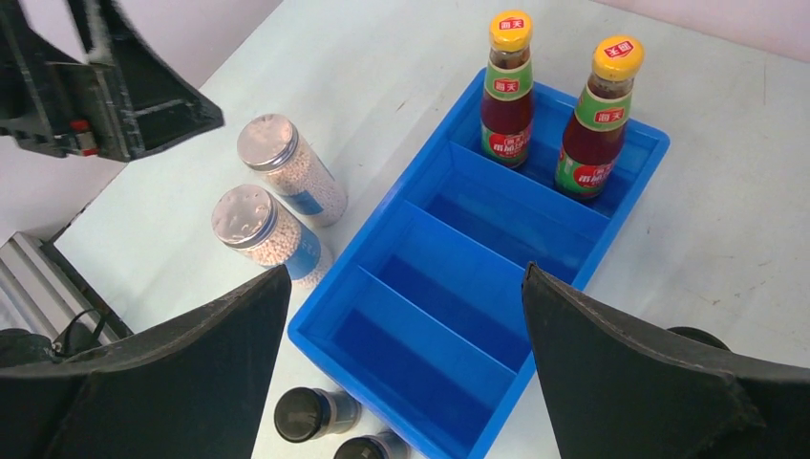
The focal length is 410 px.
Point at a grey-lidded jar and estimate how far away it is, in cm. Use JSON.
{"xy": [277, 153], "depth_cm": 37.4}
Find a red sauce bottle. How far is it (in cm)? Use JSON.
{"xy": [507, 104], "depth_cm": 36.9}
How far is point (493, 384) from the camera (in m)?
0.393
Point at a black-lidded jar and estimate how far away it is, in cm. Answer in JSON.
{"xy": [316, 413], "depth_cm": 32.2}
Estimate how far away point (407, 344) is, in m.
0.426
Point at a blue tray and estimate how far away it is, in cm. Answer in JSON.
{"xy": [409, 325], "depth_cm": 43.3}
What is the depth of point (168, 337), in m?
0.084
